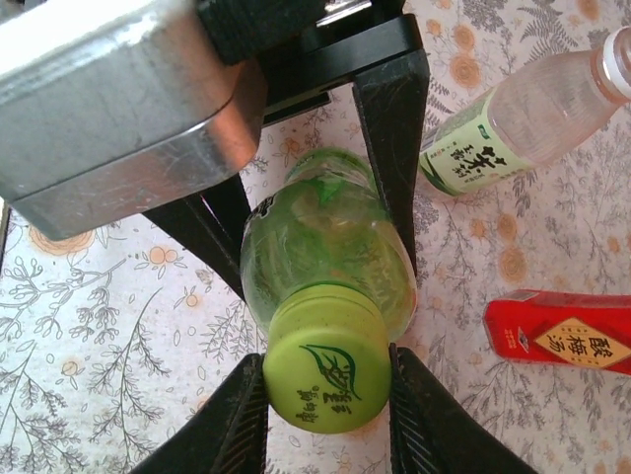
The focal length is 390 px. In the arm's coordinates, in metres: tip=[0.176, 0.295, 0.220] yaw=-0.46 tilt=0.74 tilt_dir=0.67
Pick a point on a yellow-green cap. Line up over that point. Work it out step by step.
Yellow-green cap: at (325, 380)
Going straight down, the gripper lands at: (325, 369)
Error right in the image ≈ -0.004 m
Error up in the image ≈ -0.001 m
Image right, in the arm's axes = (cos(yaw), sin(yaw)) = (cos(-0.46), sin(-0.46)) = (0.896, -0.444)
Image up, in the arm's axes = (-sin(yaw), cos(yaw)) = (0.444, 0.896)
Move = error right * image right + error up * image up = -0.004 * (0.896, -0.444) + (-0.001) * (0.444, 0.896) = (-0.004, 0.001) m
New position = tip + move = (0.176, 0.295) + (-0.004, 0.001) = (0.172, 0.296) m
Distance to move = sqrt((-0.004)^2 + 0.001^2) = 0.004 m
Lined up to begin with (within 0.02 m)? 0.004 < 0.02, so yes
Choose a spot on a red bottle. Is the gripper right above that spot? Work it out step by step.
Red bottle: at (562, 331)
Going straight down, the gripper lands at: (325, 369)
Error right in the image ≈ 0.247 m
Error up in the image ≈ -0.003 m
Image right, in the arm's axes = (cos(yaw), sin(yaw)) = (cos(-0.46), sin(-0.46)) = (0.896, -0.444)
Image up, in the arm's axes = (-sin(yaw), cos(yaw)) = (0.444, 0.896)
Move = error right * image right + error up * image up = 0.247 * (0.896, -0.444) + (-0.003) * (0.444, 0.896) = (0.220, -0.112) m
New position = tip + move = (0.176, 0.295) + (0.220, -0.112) = (0.396, 0.183) m
Distance to move = sqrt(0.220^2 + (-0.112)^2) = 0.247 m
Lined up (within 0.02 m)? 0.247 >= 0.02, so no
